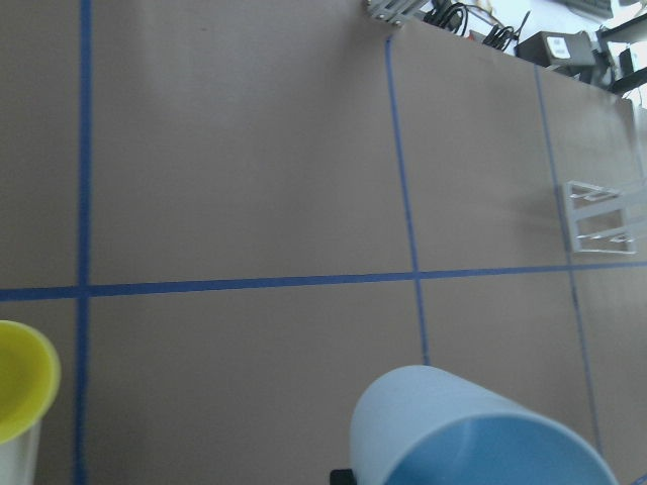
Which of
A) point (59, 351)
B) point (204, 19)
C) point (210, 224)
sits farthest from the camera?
point (204, 19)

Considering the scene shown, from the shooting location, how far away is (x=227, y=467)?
444mm

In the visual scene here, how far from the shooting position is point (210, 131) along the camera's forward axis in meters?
0.510

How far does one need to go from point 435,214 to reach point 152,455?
1.483 ft

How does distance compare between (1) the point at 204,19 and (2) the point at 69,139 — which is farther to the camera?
(1) the point at 204,19

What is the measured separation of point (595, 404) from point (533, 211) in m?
0.339

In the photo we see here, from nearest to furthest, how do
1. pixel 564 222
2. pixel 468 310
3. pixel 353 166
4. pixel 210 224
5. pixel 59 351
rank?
pixel 59 351 → pixel 210 224 → pixel 353 166 → pixel 468 310 → pixel 564 222

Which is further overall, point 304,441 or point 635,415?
point 635,415

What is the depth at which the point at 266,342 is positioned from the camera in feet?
1.616

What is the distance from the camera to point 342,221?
0.577 m

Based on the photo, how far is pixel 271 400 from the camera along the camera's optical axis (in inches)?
18.98

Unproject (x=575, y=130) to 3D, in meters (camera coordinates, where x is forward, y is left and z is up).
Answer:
(0.892, -0.478, 0.218)

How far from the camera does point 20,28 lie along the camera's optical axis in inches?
15.59

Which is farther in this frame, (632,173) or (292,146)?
(632,173)

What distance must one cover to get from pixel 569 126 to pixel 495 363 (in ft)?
1.633

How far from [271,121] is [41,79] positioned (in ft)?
0.771

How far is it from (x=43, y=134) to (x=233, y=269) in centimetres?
20.6

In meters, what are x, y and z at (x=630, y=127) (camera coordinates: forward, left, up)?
(1.007, -0.659, 0.253)

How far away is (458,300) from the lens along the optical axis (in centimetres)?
64.4

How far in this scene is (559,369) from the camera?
0.751 m

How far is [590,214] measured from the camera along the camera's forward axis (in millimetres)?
827

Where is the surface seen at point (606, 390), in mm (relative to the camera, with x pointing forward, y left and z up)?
(807, -486, -251)

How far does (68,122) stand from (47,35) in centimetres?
7.6
